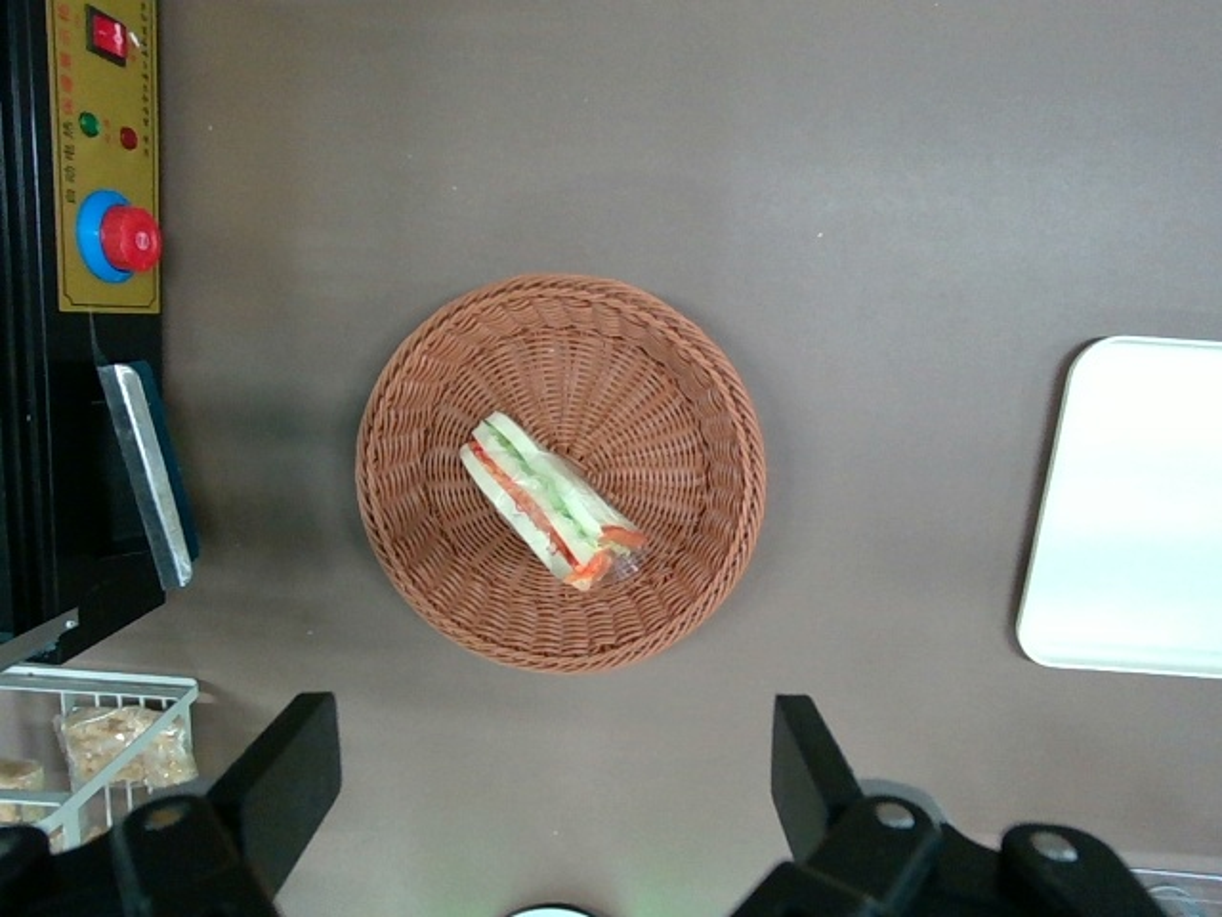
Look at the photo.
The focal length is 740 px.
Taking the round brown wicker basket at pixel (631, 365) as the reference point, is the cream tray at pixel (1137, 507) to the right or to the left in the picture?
right
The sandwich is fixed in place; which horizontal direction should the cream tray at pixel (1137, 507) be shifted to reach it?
left
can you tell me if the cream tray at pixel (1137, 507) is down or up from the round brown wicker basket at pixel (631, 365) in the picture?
down
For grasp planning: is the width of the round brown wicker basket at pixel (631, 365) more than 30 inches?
nope
